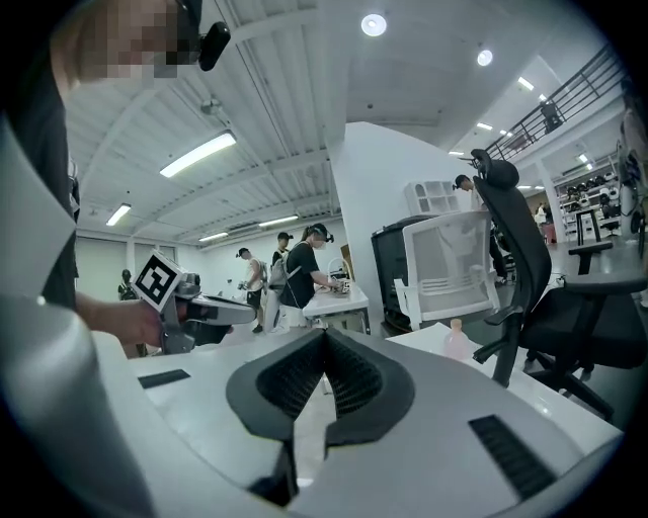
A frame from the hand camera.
Question: Estimate the real-world distance between the spot at x=410, y=157 and the spot at x=223, y=190.
Answer: About 374 cm apart.

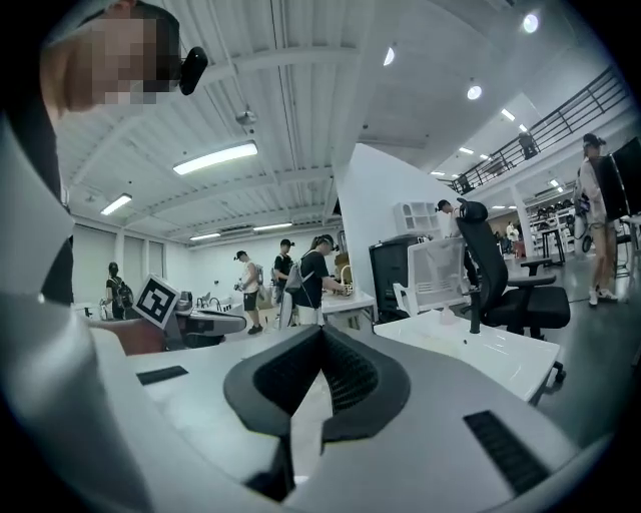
Question: Estimate the real-world distance between the spot at x=222, y=131 and the spot at x=222, y=222.
Answer: About 332 cm apart.

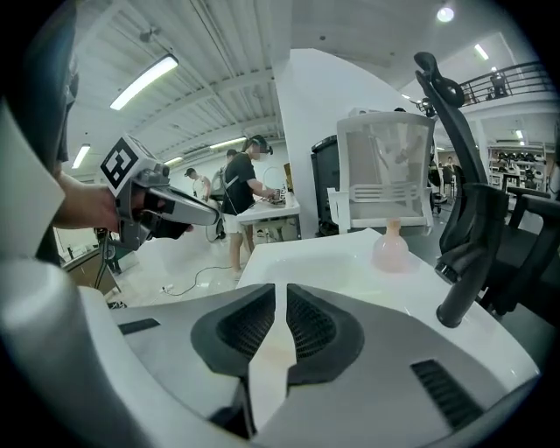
Question: Estimate the real-world distance between the spot at x=332, y=106 and the spot at x=339, y=157.
Answer: About 237 cm apart.

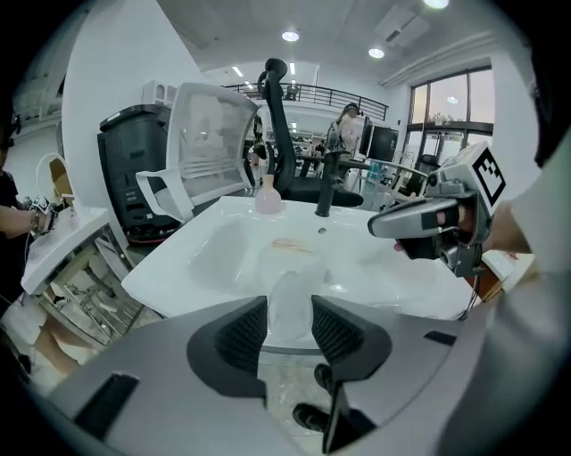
Question: Estimate the real-world distance between the spot at x=239, y=346 and the spot at x=328, y=331.
Answer: About 6 cm apart.

